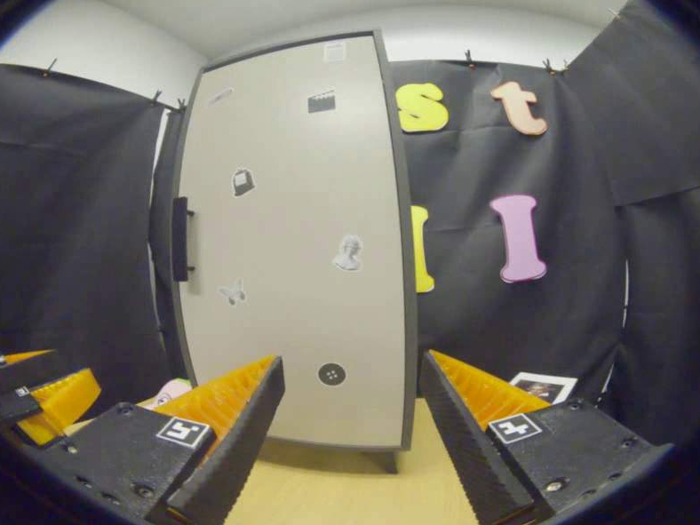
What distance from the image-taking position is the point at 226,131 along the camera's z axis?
1.337ft

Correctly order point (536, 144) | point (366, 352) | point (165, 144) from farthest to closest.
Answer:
1. point (165, 144)
2. point (536, 144)
3. point (366, 352)

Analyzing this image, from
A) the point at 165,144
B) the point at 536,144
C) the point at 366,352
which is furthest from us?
the point at 165,144

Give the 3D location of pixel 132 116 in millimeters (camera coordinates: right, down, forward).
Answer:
(-1047, -776, 880)

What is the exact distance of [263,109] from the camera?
0.394 m

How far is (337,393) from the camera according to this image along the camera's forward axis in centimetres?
38.8

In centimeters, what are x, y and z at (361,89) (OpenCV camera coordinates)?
(1.9, -30.3, 36.3)

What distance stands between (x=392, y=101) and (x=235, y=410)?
0.438 meters

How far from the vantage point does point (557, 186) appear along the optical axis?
2.490 ft

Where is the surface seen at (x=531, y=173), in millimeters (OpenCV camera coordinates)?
(637, -341, 796)

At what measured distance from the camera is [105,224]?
828mm

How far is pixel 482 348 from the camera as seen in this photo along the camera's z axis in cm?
89.8

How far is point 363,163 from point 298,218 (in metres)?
0.126

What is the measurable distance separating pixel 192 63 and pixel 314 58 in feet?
5.633

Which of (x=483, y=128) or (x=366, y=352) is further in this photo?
(x=483, y=128)

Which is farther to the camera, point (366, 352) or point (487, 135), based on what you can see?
point (487, 135)

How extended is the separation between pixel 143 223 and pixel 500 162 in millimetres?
1484

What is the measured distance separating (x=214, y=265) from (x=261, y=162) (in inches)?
7.76

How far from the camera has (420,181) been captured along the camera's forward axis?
37.99 inches

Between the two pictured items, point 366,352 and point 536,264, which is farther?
point 536,264

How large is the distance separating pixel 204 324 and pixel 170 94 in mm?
1662

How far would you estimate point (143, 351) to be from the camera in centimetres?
94.1

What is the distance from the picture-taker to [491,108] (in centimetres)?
83.2
